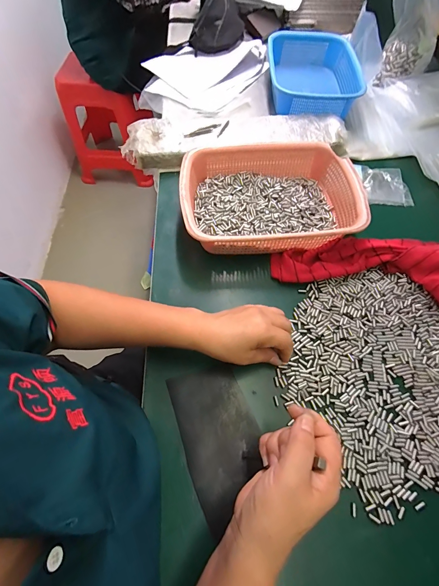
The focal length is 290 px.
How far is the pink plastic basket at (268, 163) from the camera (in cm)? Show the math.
Edges: (179, 204), (365, 191)
Actual span ≈ 32.9 cm
Span in pixels = √((365 − 179)² + (204 − 191)²) = 186 px
Depth = focal length × actual span / span in pixels = 290 × 32.9 / 186 = 51.3 cm
